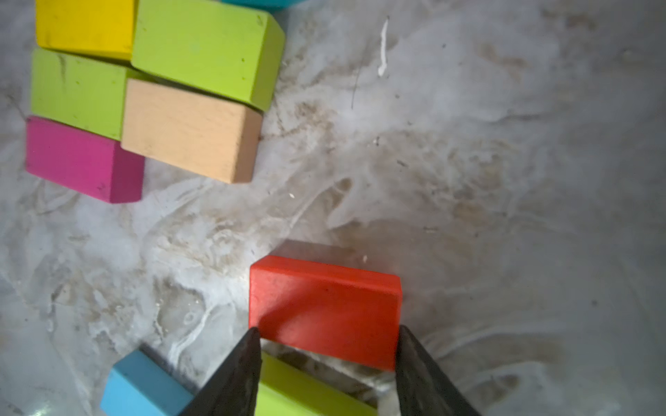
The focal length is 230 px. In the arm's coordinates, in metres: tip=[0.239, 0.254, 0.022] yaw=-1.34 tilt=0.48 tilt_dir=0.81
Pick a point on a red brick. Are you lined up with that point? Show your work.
Red brick: at (324, 309)
Spot straight below the gripper: (329, 339)
Error right in the picture ≈ 0.000 m
Error up in the picture ≈ 0.016 m
Picture right, in the arm's axes = (cos(yaw), sin(yaw)) = (cos(-1.34), sin(-1.34)) = (0.229, -0.973)
Picture up, in the arm's axes = (-sin(yaw), cos(yaw)) = (0.973, 0.229)
Move = error right × picture right + error up × picture up = 0.000 × (0.229, -0.973) + 0.016 × (0.973, 0.229) = (0.016, 0.004) m
New position = tip + move = (0.239, 0.254) + (0.016, 0.004) = (0.255, 0.258) m
Distance to move = √(0.016² + 0.004²) = 0.016 m
Lined up (within 0.02 m)? 0.016 < 0.02, so yes
